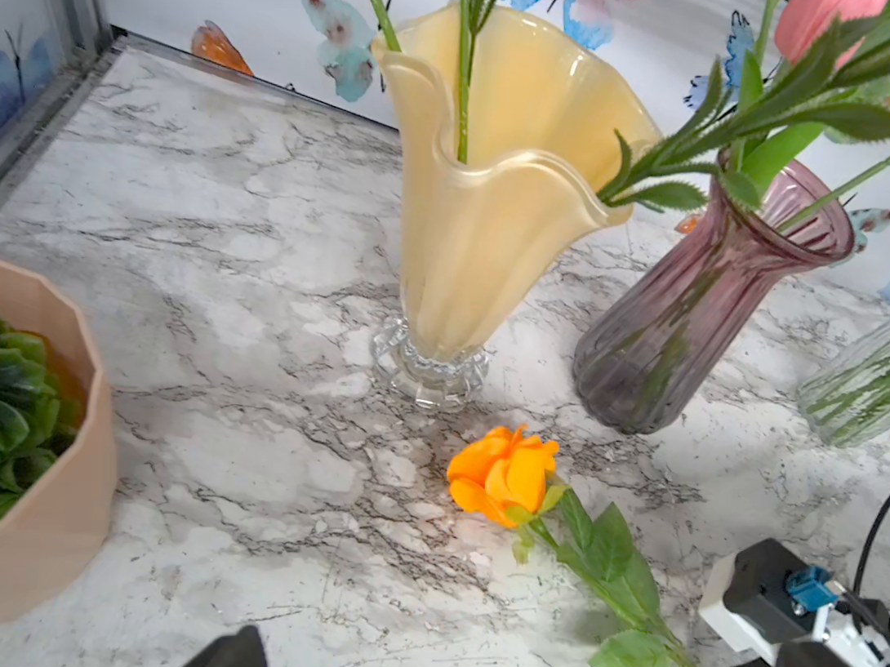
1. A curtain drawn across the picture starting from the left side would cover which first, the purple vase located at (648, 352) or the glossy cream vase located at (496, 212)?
the glossy cream vase
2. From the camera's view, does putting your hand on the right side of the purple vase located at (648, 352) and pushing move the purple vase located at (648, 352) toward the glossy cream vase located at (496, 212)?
yes
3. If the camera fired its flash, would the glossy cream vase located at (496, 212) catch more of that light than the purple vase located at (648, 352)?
yes
